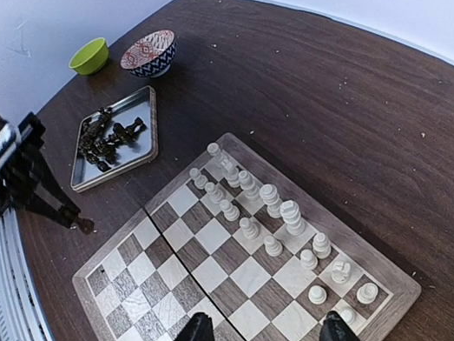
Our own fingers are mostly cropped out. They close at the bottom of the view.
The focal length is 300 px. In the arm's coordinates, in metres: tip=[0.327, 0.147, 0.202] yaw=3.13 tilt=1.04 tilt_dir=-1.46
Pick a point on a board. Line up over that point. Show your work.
Board: at (180, 261)
Where the gripper would land: (305, 337)
Offset right in the picture ≈ -0.126 m
Offset up in the picture ≈ 0.080 m
Picture right, in the arm's axes = (cos(yaw), sin(yaw)) = (cos(3.13), sin(3.13)) = (-1.000, 0.012)
Picture up, in the arm's axes = (-sin(yaw), cos(yaw)) = (-0.012, -1.000)
Move = offset right × picture right + offset up × picture up = -0.126 × (-1.000, 0.012) + 0.080 × (-0.012, -1.000) = (0.125, -0.082) m
Goal = tip + move = (0.327, 0.147) + (0.125, -0.082) = (0.452, 0.065) m
Length of the move = √(0.125² + (-0.082)²) = 0.149 m
Lined up before the move (within 0.02 m)? 0.149 ≥ 0.02, so no
